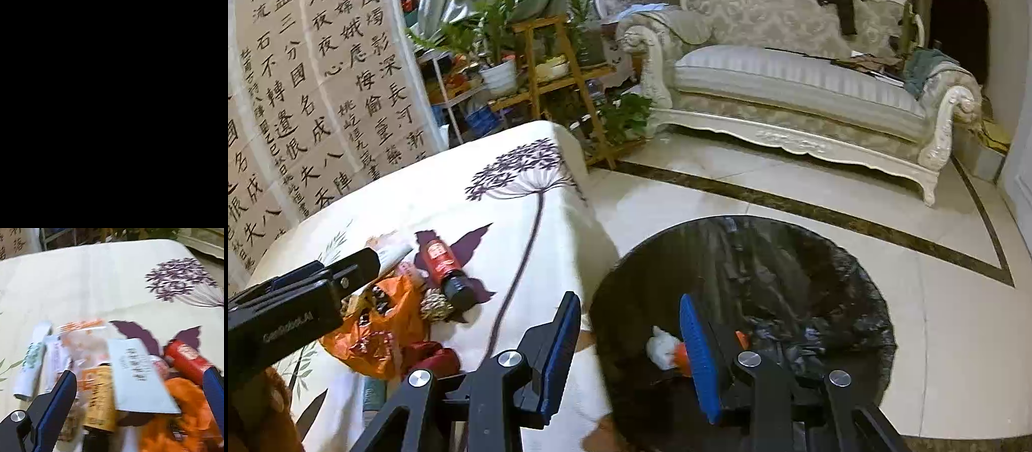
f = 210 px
depth reading for the white tube at 32,364 = 7.5 inches
range to point 214,314 = 9.0 inches
real distance point 78,448 to the orange plastic bag at 171,446 = 3.1 inches
